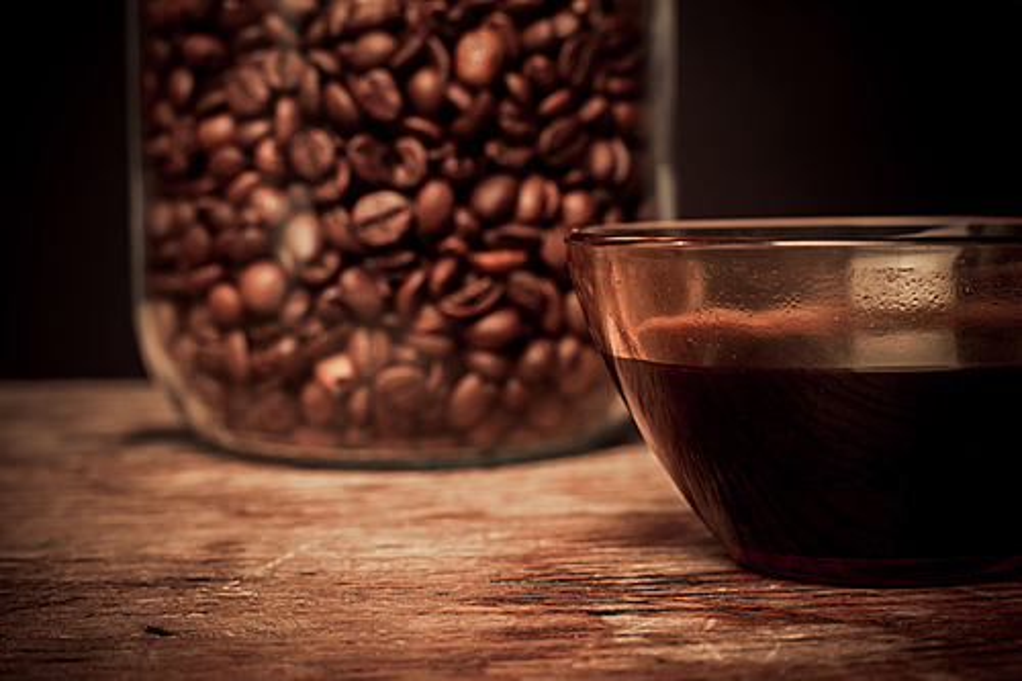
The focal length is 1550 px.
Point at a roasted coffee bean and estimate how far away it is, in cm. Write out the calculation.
Pixel: (473, 297)
Edge pixels: (440, 309), (501, 285)
Size in pixels = √((501 - 440)² + (309 - 285)²) = 66 px
Actual size ≈ 1.1 cm
Distance = focal length × actual size / size in pixels = 1550 × 1.1 / 66 = 25.8 cm
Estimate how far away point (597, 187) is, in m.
0.281
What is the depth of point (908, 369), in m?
0.203
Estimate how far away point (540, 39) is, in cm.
27.0
